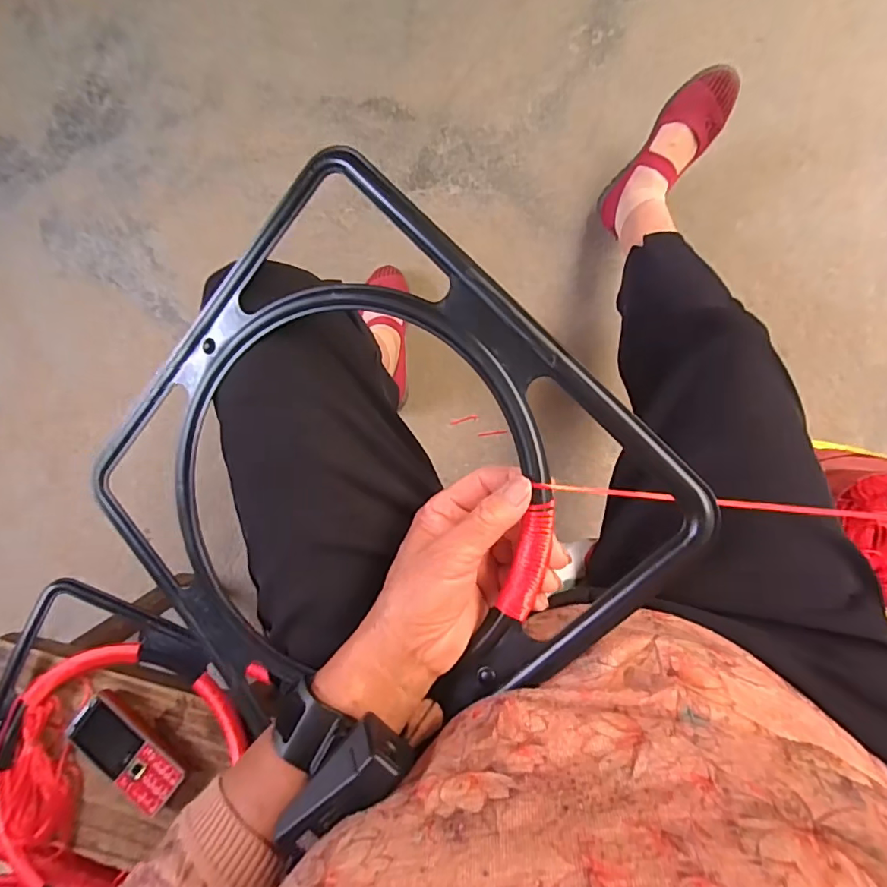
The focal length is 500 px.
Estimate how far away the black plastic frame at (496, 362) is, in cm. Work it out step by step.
Edges: (221, 267), (603, 636)
Physical size parallel to the image plane: about 34.3 cm
Apparent size = sqrt((603 - 221)^2 + (636 - 267)^2) = 531 px
Depth = focal length * physical size / apparent size = 500 * 34.3 / 531 = 32.3 cm
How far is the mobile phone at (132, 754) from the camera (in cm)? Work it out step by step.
Edges: (81, 707), (171, 798)
Physical size parallel to the image plane: about 13.2 cm
Apparent size = sqrt((171 - 81)^2 + (798 - 707)^2) = 128 px
Depth = focal length * physical size / apparent size = 500 * 13.2 / 128 = 51.6 cm
